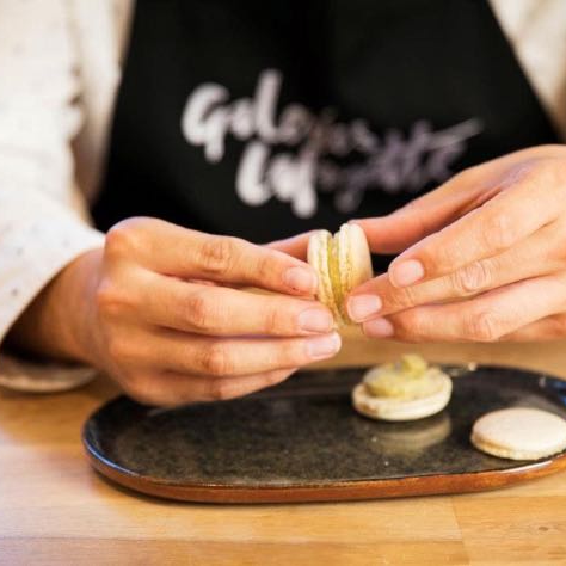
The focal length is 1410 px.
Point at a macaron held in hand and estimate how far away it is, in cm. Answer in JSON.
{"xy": [339, 265], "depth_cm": 66.3}
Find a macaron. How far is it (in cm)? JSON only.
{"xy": [521, 434], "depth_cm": 64.4}
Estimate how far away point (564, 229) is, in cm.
64.9
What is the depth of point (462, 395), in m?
0.715
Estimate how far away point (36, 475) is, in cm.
66.3
